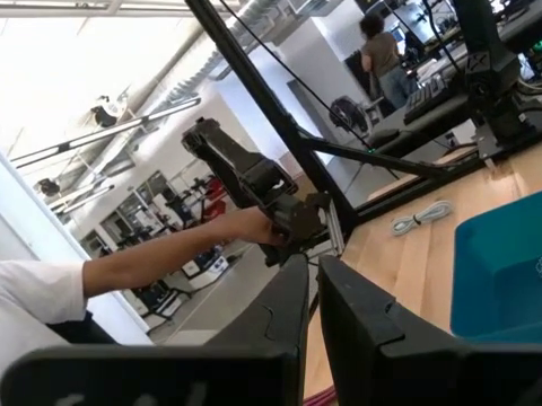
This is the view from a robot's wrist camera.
What's the camera's distance to the surface at 479,168 in millimetres? Number only.
677
Nearer to camera: the surface at 114,54, or the surface at 372,243?
surface at 372,243
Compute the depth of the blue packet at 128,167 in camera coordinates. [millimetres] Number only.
no blue packet visible
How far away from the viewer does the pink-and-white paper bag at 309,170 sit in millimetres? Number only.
not in the image
I'd like to know which is nearer the camera: the surface at 155,257 or the table at 420,262.
table at 420,262
